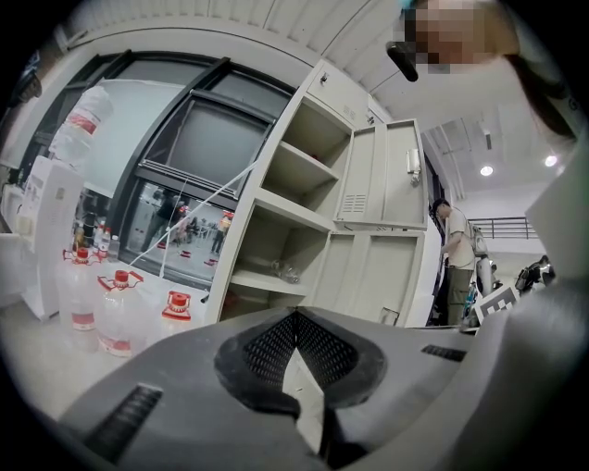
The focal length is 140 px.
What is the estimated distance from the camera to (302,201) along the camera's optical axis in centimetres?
76.5

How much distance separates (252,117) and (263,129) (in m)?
0.15

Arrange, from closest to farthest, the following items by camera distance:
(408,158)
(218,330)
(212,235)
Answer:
(218,330) → (408,158) → (212,235)

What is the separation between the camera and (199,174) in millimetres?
970

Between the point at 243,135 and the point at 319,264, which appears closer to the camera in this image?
the point at 319,264

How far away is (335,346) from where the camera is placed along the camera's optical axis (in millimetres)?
60

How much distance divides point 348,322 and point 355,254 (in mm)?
292

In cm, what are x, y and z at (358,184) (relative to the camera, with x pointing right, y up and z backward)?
(21.2, 16.8, -42.2)

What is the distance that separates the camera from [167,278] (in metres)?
0.77

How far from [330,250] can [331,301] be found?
152 millimetres

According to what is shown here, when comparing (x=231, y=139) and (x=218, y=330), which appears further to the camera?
(x=231, y=139)

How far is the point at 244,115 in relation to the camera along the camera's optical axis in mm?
1004

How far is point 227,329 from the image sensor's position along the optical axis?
64 millimetres

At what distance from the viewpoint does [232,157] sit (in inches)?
41.39

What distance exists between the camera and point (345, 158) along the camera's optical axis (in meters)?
0.52

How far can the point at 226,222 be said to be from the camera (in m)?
1.03

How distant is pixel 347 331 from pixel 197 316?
809mm

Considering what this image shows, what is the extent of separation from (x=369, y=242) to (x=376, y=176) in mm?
222

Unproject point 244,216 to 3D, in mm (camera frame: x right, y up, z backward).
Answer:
(-120, 44, -322)

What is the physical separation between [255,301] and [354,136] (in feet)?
3.24

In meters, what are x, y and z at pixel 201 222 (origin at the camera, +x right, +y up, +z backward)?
(-0.723, 0.101, -0.971)

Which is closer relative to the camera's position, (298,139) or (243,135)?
(298,139)

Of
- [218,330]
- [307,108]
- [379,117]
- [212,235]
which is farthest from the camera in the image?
[212,235]
